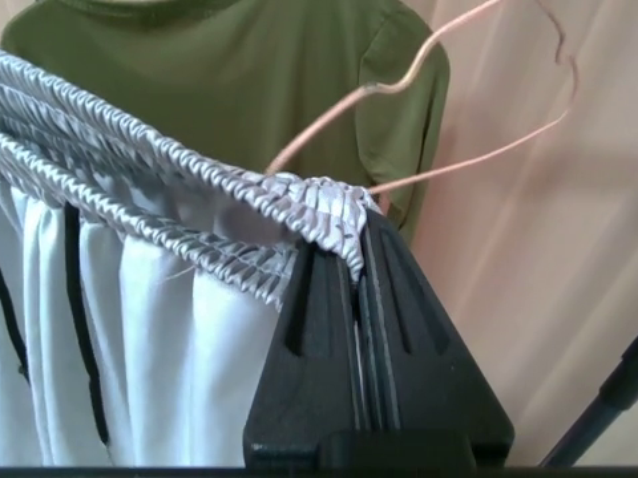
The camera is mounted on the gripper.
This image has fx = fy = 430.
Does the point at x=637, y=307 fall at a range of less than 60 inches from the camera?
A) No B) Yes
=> B) Yes
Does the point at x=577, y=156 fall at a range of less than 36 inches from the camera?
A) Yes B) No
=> A) Yes
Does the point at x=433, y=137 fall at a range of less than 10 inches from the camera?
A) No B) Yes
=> A) No
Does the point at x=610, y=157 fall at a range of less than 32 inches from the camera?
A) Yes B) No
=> A) Yes
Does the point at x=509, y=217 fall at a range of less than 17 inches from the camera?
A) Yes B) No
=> B) No
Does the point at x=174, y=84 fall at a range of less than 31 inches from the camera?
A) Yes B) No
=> A) Yes
